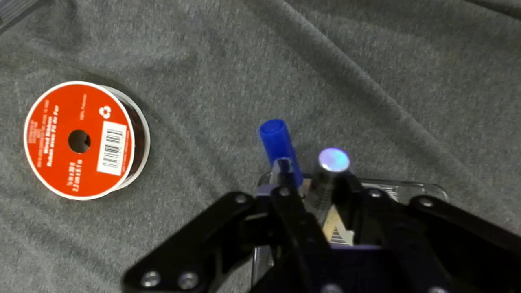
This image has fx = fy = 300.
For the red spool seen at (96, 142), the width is 4.2 inches.
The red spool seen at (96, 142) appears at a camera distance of 10.2 inches.
